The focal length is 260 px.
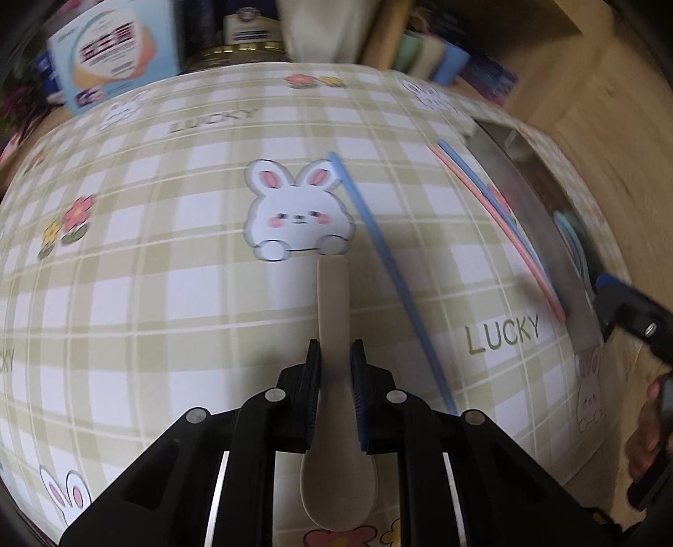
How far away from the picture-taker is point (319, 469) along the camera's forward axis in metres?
0.09

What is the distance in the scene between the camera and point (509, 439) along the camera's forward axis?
0.05 m

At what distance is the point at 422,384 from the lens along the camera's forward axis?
0.452ft

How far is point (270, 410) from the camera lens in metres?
0.07

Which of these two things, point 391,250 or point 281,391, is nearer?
point 281,391

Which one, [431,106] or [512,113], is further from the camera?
[512,113]

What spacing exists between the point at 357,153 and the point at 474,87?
61.6 cm

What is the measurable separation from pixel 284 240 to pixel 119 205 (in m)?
0.15

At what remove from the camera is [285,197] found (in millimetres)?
175

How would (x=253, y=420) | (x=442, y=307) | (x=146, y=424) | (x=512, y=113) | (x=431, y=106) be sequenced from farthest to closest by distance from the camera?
1. (x=512, y=113)
2. (x=431, y=106)
3. (x=442, y=307)
4. (x=146, y=424)
5. (x=253, y=420)

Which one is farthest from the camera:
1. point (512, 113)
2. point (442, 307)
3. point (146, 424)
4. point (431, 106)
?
point (512, 113)

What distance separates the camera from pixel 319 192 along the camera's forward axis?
0.18 metres

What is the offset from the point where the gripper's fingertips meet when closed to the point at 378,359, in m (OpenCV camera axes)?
(0.025, 0.010, 0.009)

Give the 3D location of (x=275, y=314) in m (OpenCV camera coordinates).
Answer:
(-0.033, 0.019, 0.141)

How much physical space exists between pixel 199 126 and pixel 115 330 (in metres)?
0.20

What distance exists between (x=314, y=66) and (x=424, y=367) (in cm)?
41.1

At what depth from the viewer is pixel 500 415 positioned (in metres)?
0.14

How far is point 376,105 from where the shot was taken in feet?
0.85

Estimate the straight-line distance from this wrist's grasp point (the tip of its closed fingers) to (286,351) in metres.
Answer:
0.03

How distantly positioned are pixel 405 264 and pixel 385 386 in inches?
3.94

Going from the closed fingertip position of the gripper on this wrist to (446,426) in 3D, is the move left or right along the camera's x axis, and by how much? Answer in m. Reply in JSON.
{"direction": "right", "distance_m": 0.036}

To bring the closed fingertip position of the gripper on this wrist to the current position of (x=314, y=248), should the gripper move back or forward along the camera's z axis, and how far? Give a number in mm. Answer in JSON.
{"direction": "forward", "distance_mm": 31}

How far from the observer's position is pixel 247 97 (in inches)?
8.99

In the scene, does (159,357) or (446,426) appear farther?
(159,357)

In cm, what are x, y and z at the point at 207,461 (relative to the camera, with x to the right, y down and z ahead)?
(-3.7, 5.2, 5.4)

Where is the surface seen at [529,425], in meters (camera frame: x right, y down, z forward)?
(0.151, 0.113, 0.134)

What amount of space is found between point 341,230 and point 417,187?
8.7 cm
